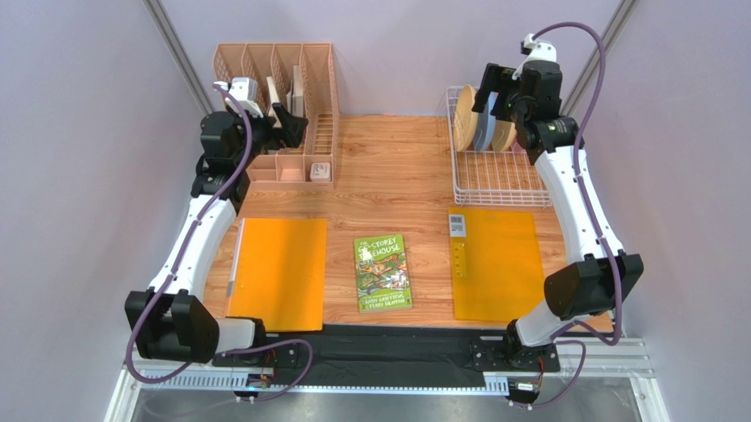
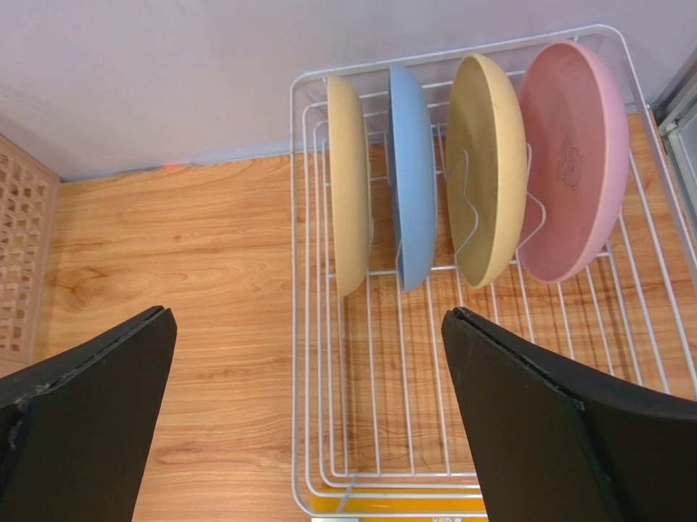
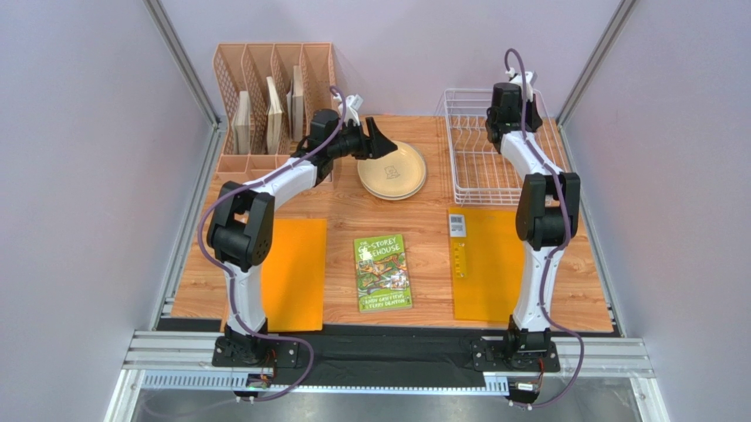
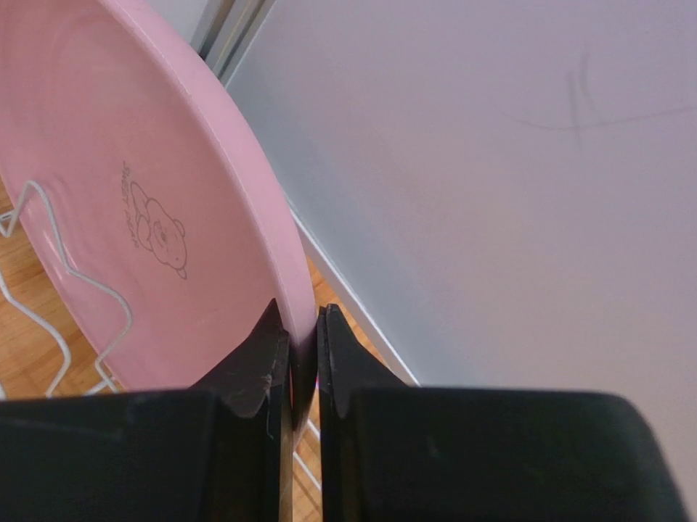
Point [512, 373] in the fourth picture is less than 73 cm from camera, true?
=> yes
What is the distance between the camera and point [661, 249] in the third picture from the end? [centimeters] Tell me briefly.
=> Depth: 48.9 cm.
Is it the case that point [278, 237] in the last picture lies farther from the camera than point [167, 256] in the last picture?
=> no
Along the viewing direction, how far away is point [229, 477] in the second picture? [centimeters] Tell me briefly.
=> About 46.0 cm from the camera.
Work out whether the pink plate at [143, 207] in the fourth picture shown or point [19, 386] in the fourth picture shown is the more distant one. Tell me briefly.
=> I think point [19, 386] in the fourth picture shown.
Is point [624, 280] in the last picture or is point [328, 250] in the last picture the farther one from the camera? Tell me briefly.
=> Point [328, 250] in the last picture, I'd say.
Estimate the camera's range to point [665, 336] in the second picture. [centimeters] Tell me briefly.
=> 46.2 cm, roughly.
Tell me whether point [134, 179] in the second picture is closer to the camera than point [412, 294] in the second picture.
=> no
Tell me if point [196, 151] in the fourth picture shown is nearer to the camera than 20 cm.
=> yes
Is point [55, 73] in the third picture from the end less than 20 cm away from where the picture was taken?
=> no
